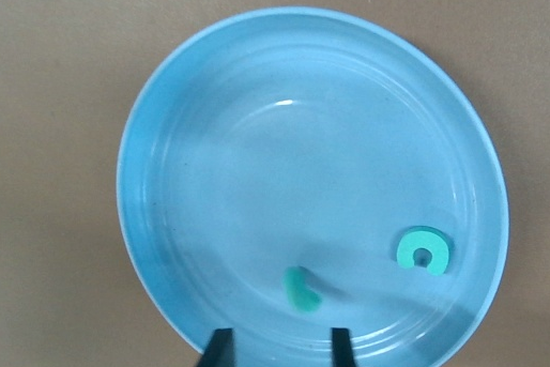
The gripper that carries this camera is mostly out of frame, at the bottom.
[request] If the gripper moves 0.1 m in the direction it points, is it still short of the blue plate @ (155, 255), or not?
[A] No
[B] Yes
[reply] A
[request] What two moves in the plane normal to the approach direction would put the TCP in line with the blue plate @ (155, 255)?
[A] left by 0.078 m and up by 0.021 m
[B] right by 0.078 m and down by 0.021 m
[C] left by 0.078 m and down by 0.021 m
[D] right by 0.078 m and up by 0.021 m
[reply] A
